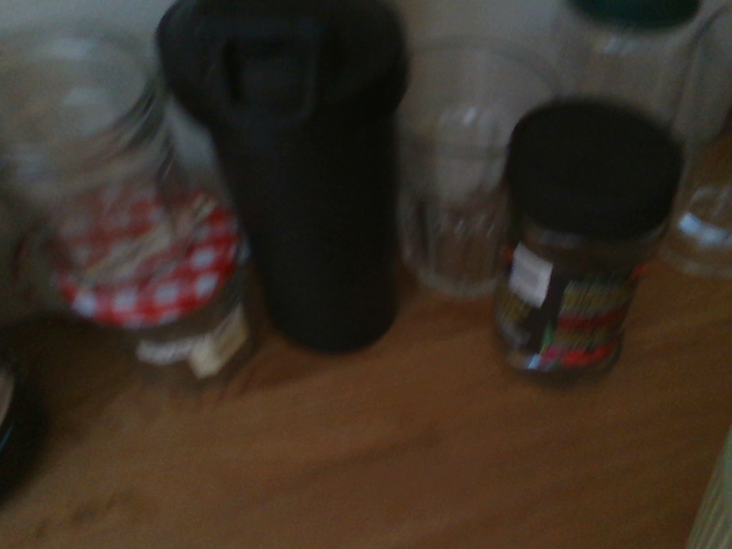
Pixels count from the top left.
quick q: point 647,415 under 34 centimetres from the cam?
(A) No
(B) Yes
(A) No
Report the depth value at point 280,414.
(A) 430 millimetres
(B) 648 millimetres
(A) 430 millimetres
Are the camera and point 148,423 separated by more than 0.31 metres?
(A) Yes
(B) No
(A) Yes
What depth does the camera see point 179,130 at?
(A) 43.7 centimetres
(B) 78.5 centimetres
(A) 43.7 centimetres
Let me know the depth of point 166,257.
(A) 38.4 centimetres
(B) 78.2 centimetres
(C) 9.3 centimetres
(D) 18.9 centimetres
(A) 38.4 centimetres
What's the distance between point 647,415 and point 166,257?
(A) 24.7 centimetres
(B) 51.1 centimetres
(A) 24.7 centimetres
